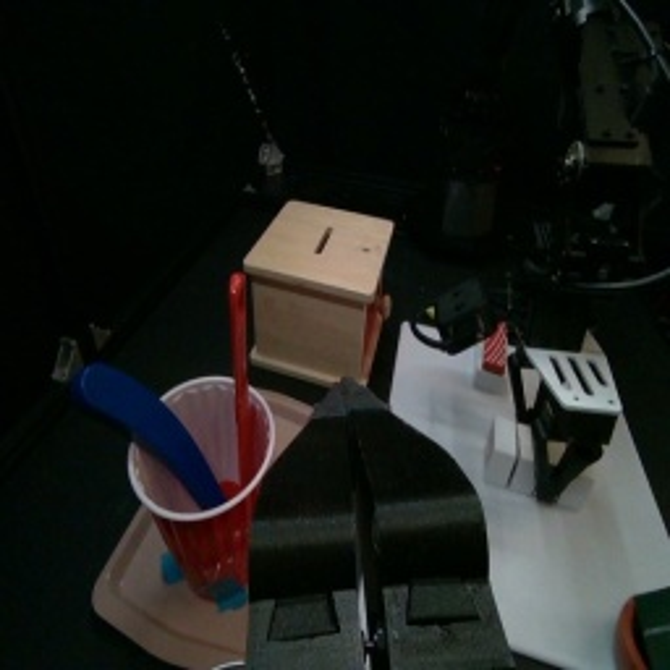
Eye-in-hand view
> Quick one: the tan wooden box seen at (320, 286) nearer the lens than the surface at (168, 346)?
Yes
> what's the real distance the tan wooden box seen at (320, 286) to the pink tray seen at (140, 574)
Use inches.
10.0 inches
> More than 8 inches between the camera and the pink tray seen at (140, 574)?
Yes
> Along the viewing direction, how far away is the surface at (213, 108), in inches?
27.6 inches
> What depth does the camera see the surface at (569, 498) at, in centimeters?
38.7 centimeters
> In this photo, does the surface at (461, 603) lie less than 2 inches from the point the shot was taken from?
No
